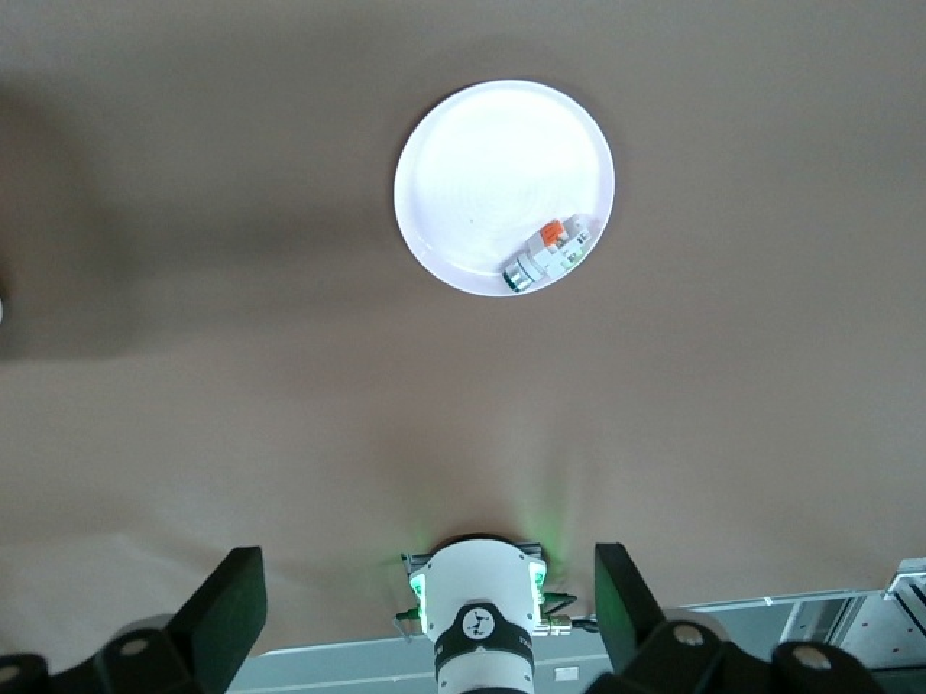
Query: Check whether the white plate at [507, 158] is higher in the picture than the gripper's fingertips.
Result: yes
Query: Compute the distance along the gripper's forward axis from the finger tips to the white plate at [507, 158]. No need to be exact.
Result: 32 centimeters
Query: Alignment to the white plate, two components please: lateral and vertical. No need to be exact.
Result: right by 5 centimeters, up by 18 centimeters
